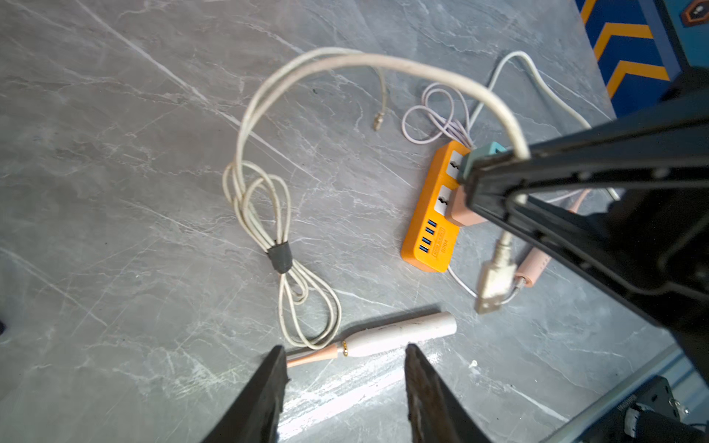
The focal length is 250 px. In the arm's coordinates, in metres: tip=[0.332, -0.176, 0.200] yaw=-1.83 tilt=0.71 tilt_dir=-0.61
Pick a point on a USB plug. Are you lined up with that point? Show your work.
USB plug: at (494, 282)
Going straight down, the gripper lands at: (298, 300)
Offset right in the picture ~ 0.071 m
Offset up in the picture ~ 0.025 m
Picture right, in the arm's axes = (cos(yaw), sin(yaw)) = (cos(-1.83), sin(-1.83)) = (-0.256, -0.967)
Picture up, in the arm's axes = (-sin(yaw), cos(yaw)) = (0.967, -0.256)
Move = offset right * picture right + offset up * picture up = 0.071 * (-0.256, -0.967) + 0.025 * (0.967, -0.256) = (0.006, -0.075) m
Target = tip + move = (0.332, -0.176) + (0.006, -0.075) = (0.338, -0.251) m
Distance to move = sqrt(0.006**2 + (-0.075)**2) = 0.075 m
Lined up (within 0.02 m)? 0.075 >= 0.02, so no
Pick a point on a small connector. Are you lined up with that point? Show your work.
Small connector: at (379, 122)
Going straight down, the gripper lands at: (298, 300)
Offset right in the picture ~ 0.099 m
Offset up in the picture ~ 0.211 m
Picture right, in the arm's axes = (cos(yaw), sin(yaw)) = (cos(-1.83), sin(-1.83)) = (-0.256, -0.967)
Picture up, in the arm's axes = (-sin(yaw), cos(yaw)) = (0.967, -0.256)
Move = offset right * picture right + offset up * picture up = 0.099 * (-0.256, -0.967) + 0.211 * (0.967, -0.256) = (0.179, -0.150) m
Target = tip + move = (0.332, -0.176) + (0.179, -0.150) = (0.511, -0.326) m
Distance to move = sqrt(0.179**2 + (-0.150)**2) = 0.234 m
Lined up (within 0.02 m)? 0.234 >= 0.02, so no
